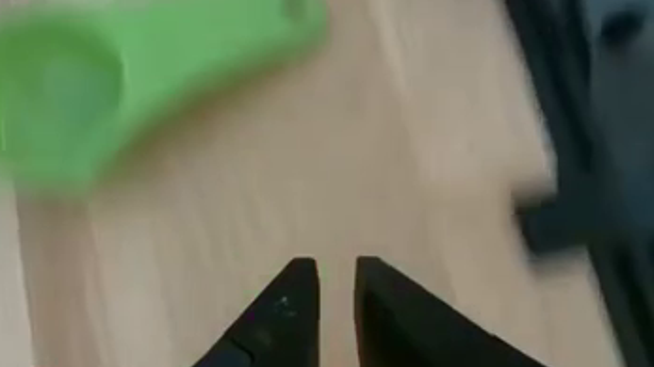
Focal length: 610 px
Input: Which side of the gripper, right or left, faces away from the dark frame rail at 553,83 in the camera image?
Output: left
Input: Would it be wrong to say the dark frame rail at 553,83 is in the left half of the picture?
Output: yes
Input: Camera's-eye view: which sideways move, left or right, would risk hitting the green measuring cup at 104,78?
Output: left
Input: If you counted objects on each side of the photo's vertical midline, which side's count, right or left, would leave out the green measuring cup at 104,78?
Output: right
